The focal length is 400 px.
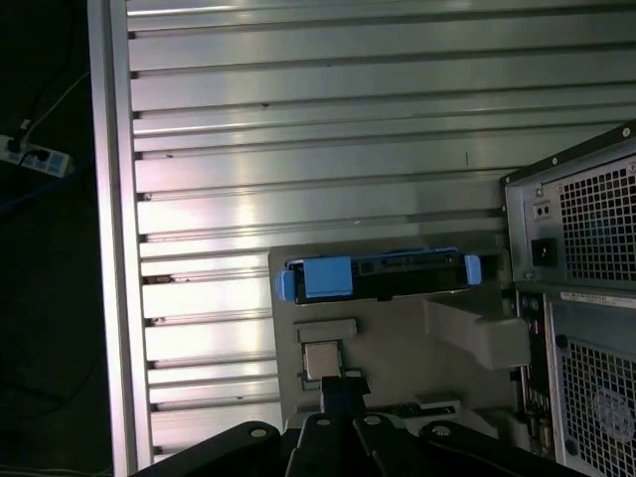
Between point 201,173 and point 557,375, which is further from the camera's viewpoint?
point 201,173

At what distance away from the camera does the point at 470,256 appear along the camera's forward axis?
21.5cm

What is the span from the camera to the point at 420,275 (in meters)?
0.224

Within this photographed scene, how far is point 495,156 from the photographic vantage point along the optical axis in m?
0.386

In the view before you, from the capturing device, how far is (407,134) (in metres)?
0.386

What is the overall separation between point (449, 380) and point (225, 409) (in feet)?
0.698

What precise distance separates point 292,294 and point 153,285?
0.214 metres

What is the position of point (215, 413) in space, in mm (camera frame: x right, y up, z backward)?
(-95, -161, -370)

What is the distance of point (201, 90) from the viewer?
384 mm

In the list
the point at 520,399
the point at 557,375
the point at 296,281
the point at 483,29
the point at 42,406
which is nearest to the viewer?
the point at 296,281

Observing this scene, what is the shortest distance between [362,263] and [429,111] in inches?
9.18

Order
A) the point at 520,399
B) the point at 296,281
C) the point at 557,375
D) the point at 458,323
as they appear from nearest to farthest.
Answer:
1. the point at 296,281
2. the point at 458,323
3. the point at 557,375
4. the point at 520,399

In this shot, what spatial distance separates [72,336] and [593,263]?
1.303 metres

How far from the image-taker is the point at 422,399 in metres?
0.355

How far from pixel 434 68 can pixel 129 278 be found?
36.0 centimetres

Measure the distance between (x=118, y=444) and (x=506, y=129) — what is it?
1.573 ft

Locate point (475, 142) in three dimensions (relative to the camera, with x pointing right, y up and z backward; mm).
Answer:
(157, 99, -386)

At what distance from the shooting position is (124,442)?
363 millimetres

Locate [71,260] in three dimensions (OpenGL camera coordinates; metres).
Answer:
(-0.732, -0.053, -1.170)

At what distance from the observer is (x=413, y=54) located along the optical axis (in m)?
0.390

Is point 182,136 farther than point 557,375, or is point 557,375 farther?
point 182,136

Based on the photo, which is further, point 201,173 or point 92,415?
point 92,415

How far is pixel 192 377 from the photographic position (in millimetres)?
371
